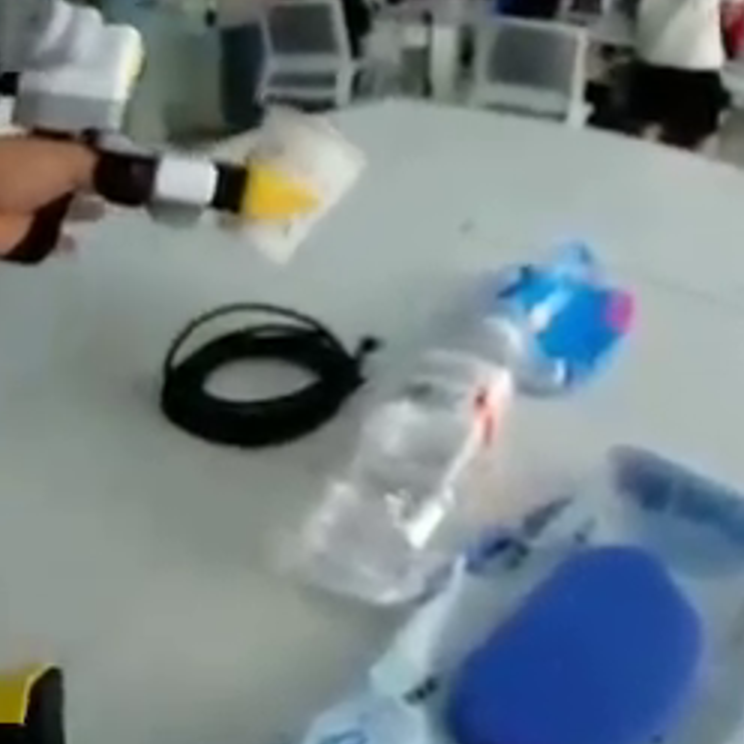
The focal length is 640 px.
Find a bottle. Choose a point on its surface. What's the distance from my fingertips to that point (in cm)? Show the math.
Where the fingertips would meet: at (450, 658), depth ~ 12.8 cm
Bottle: at (373, 544), depth ~ 24.7 cm
Forward = object depth - fingertip depth = 24.7 - 12.8 = 11.9 cm
Right of the fingertips ~ -2.1 cm
Down from the fingertips ~ 0.2 cm
Total distance = sqrt(forward**2 + right**2 + down**2) = sqrt(11.9**2 + (-2.1)**2 + 0.2**2) = 12.1 cm
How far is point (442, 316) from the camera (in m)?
0.434
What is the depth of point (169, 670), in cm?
21.2
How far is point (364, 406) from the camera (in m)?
0.350
